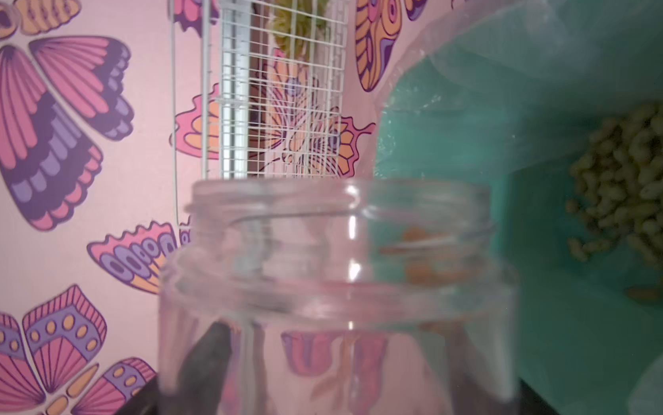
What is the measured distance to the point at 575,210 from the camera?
0.306 m

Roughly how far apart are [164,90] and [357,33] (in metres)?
0.255

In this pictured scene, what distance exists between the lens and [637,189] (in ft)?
0.821

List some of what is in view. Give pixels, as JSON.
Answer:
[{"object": "clear plastic jar", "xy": [338, 278]}]

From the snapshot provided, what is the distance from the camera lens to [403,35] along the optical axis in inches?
14.84

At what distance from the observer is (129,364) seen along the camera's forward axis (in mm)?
349

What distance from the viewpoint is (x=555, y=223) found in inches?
12.42

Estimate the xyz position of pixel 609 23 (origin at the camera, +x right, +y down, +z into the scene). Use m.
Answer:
(0.120, -0.074, 0.110)

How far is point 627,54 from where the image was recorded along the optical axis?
0.430ft

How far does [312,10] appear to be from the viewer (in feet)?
1.109

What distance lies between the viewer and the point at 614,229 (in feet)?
0.913

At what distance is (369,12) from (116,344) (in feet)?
1.704

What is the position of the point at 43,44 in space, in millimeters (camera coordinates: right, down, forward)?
(-298, -159, 276)

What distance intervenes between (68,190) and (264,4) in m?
0.295

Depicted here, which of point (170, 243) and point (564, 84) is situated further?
point (170, 243)

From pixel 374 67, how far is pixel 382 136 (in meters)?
0.180

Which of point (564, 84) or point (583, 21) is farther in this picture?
point (564, 84)
